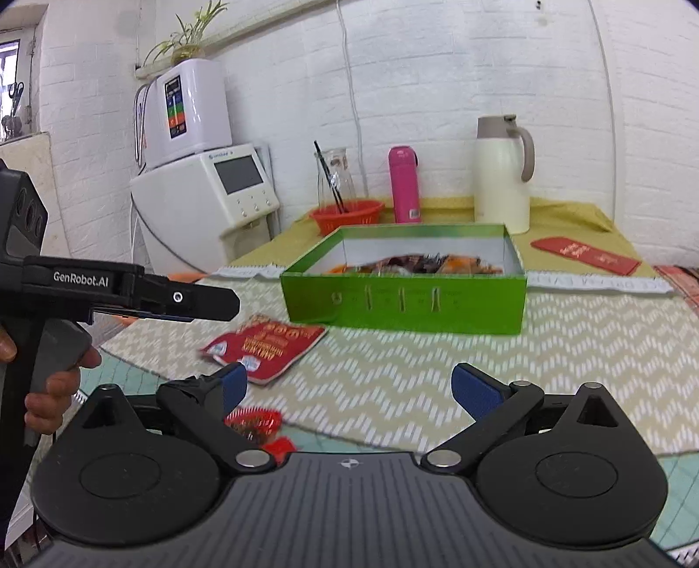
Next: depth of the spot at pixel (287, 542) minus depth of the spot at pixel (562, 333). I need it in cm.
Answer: About -26.7 centimetres.
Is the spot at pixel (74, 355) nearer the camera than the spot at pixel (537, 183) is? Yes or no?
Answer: Yes.
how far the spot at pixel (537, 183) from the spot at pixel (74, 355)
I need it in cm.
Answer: About 87.2 centimetres.
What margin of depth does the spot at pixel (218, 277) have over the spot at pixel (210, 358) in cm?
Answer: About 27.3 centimetres.
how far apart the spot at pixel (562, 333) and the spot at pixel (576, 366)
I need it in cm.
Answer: About 5.8 centimetres.
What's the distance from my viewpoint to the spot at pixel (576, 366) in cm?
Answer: About 25.2 centimetres.
